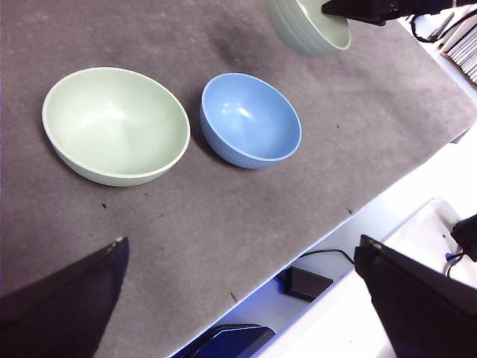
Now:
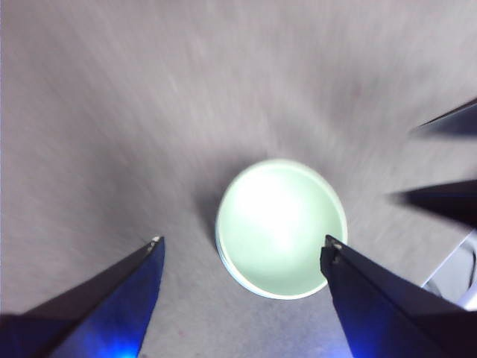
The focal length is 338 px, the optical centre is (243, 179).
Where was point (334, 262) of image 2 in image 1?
on the gripper
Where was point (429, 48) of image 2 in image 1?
[363, 59]
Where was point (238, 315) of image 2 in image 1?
[203, 194]
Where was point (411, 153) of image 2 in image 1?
[351, 118]
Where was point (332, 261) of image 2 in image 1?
on the gripper
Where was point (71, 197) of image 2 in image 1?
[48, 60]
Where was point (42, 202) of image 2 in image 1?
[16, 56]
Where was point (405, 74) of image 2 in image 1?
[347, 68]
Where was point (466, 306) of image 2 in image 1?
[393, 238]
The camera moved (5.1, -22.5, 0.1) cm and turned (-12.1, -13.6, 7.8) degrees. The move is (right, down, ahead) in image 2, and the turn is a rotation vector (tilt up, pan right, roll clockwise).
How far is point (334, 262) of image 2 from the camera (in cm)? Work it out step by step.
Same point in image 1: it moves with the camera, so can't triangulate
Estimated depth ~ 10.2 cm
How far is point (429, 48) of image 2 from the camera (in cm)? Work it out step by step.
Same point in image 1: (363, 59)
Lens distortion: small
Without the rotation = (363, 59) rotated by (12.1, 13.6, -7.8) degrees = (457, -79)
Shift in y = -79 - 48 = -127 px
Pixels from centre = -79 - 179 = -258 px
Depth = (focal length * move down - pixels from centre * move ahead) / shift = (338 * (-22.5) - (-258) * 0.1) / (-127) = (-7605 - (-25.8)) / (-127) = -7579.2 / (-127) = 59.7 cm
